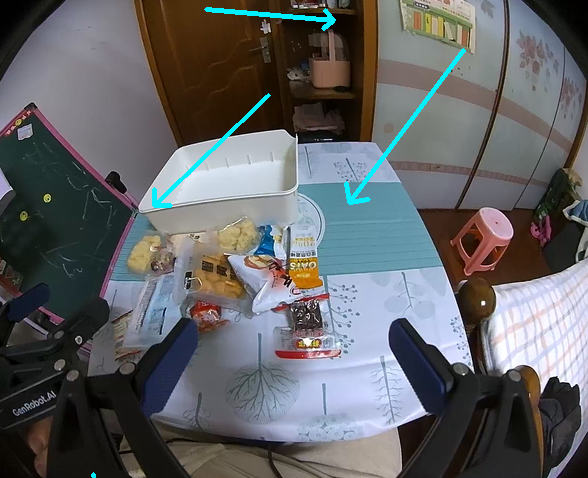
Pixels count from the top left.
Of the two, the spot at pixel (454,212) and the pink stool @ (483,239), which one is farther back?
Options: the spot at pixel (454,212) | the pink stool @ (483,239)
the spot at pixel (454,212)
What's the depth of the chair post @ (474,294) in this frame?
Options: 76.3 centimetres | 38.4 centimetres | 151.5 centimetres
38.4 centimetres
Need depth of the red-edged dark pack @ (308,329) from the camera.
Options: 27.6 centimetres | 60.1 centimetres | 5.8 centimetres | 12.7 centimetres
27.6 centimetres
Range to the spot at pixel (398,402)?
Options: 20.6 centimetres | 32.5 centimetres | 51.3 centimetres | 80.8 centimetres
20.6 centimetres
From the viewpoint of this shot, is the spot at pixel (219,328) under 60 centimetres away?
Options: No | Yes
Yes
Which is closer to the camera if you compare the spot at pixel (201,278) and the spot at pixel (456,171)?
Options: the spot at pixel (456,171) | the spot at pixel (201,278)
the spot at pixel (201,278)
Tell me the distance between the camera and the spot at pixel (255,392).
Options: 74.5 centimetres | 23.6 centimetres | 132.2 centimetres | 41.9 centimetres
23.6 centimetres
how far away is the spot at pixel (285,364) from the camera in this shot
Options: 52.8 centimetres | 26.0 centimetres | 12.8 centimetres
26.0 centimetres
